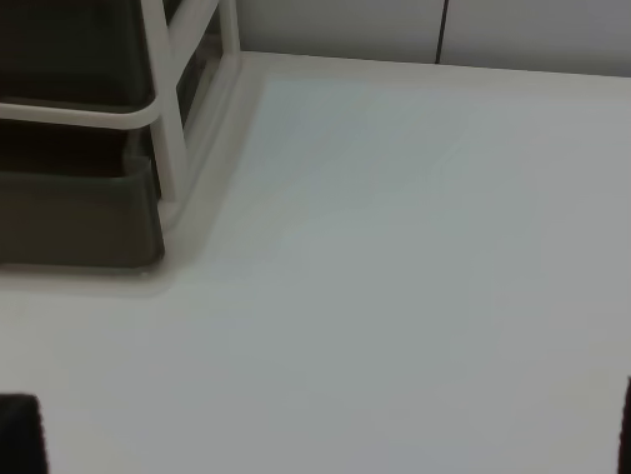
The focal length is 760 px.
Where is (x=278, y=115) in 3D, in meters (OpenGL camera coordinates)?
(-0.031, 0.100, -0.627)

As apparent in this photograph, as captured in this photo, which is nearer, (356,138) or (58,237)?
(58,237)

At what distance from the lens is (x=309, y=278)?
1.622 feet

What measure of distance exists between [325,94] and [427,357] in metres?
0.284

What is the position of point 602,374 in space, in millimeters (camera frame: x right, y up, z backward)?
(168, -80, -449)

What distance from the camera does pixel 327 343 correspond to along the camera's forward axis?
457 mm

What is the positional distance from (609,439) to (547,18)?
1.363 feet

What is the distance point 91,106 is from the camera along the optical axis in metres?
0.440

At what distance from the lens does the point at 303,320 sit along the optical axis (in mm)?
469

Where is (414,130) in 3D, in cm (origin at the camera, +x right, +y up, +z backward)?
(8.0, 8.6, -61.5)

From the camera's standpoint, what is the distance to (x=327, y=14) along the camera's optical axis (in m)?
0.709

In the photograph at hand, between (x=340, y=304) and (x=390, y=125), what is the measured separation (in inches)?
7.86

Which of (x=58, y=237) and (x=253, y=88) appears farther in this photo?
(x=253, y=88)

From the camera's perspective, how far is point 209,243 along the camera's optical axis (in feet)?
1.685

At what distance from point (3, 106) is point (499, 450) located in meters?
0.336

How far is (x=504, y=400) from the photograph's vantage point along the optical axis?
43.3 cm

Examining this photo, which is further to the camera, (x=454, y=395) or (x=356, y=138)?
(x=356, y=138)

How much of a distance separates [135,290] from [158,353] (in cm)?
5.2

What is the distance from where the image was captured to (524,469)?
405 mm

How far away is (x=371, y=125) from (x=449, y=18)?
6.20 inches

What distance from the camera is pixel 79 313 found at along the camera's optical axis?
1.529 ft
